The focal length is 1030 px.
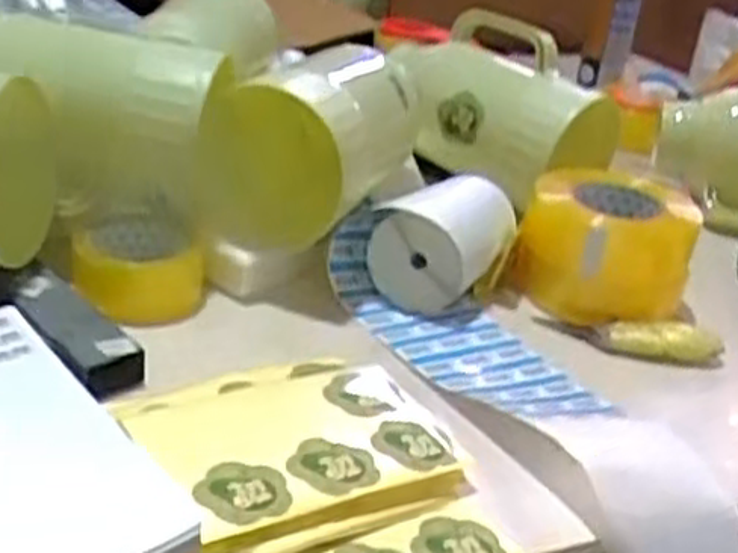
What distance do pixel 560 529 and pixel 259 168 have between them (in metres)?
0.449

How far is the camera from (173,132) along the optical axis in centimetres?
76.0

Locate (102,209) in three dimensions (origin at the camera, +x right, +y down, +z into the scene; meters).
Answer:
(-0.218, -0.055, 0.829)

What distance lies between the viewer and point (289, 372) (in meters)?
0.703

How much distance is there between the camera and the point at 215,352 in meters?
0.725

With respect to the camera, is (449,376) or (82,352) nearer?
(82,352)

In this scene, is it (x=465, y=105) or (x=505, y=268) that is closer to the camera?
(x=505, y=268)

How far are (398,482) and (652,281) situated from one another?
33.7cm

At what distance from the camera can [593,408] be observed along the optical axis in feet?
2.372

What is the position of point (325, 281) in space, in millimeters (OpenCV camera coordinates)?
(-37, 4, 870)

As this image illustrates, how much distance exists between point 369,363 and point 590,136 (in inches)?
15.06

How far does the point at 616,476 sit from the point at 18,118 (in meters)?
0.453

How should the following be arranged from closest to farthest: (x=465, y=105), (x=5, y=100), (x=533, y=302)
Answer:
(x=5, y=100) < (x=533, y=302) < (x=465, y=105)

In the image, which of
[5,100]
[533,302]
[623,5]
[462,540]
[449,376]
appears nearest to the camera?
[462,540]

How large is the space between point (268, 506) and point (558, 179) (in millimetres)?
454

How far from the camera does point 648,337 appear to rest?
2.641ft

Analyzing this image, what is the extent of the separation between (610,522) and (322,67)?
1.368 feet

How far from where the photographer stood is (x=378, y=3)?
200.6cm

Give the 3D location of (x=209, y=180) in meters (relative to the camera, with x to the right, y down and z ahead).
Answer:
(-0.136, -0.082, 0.870)

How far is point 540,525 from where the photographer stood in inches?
23.53

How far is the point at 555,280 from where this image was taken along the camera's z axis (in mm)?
855

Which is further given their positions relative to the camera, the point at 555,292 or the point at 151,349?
the point at 555,292

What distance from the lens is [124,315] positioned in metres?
0.773
